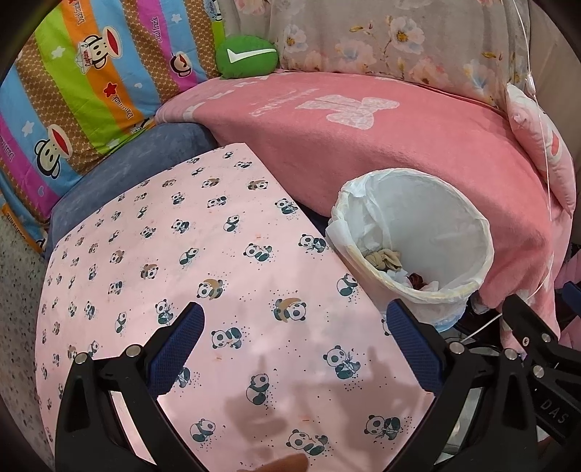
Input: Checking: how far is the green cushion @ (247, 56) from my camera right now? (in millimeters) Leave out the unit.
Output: 883
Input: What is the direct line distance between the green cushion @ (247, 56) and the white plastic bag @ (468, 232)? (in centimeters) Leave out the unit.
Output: 125.2
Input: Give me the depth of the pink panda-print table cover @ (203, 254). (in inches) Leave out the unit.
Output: 11.2
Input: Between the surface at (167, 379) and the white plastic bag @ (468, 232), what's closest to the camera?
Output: surface at (167, 379)
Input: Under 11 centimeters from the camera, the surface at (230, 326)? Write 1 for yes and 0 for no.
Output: 0
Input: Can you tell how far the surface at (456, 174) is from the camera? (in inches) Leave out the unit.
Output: 12.0
